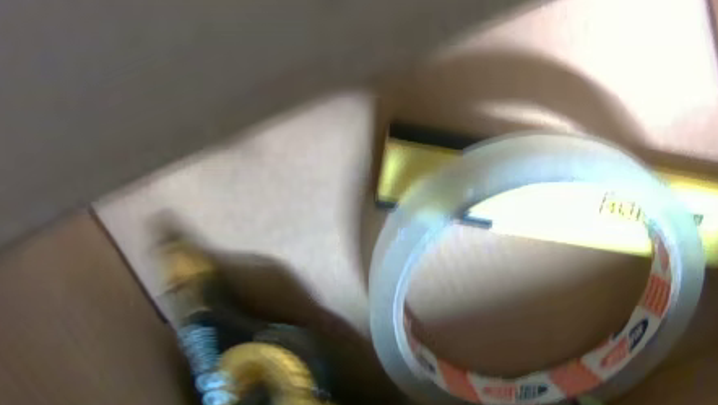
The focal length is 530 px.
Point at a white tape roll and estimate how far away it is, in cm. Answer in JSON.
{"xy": [517, 160], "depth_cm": 12.4}
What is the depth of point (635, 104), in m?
0.152
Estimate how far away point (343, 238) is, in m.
0.154
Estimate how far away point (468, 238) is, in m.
0.157
